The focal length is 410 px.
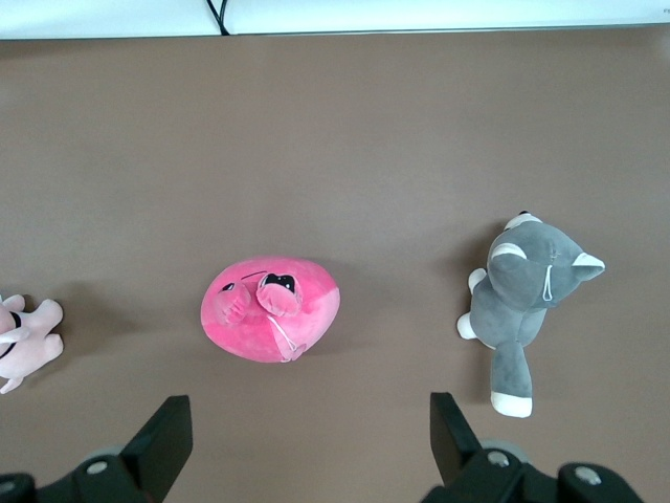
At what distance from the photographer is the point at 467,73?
0.636 metres

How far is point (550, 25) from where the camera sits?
0.632m

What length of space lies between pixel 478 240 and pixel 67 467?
749mm

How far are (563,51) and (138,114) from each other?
0.680 meters

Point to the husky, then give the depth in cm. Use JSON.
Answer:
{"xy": [523, 304], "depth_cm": 52.1}

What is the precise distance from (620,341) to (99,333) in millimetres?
828

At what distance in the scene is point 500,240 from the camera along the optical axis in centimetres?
51.9

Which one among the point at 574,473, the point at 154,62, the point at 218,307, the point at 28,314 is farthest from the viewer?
the point at 154,62

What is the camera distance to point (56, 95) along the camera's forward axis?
0.636 m

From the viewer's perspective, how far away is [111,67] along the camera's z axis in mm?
636

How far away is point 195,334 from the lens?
64.0cm

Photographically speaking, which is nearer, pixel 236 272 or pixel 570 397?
pixel 236 272

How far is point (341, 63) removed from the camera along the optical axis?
2.085ft

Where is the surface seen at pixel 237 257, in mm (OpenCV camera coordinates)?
(-158, 6, 639)

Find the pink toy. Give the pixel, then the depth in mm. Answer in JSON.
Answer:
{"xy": [271, 310], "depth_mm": 466}

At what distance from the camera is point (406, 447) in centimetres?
64.2

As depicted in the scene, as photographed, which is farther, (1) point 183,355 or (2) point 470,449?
(1) point 183,355

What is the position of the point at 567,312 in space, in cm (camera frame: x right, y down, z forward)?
(36.6, 9.5, 63.9)

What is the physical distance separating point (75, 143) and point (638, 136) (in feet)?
2.924
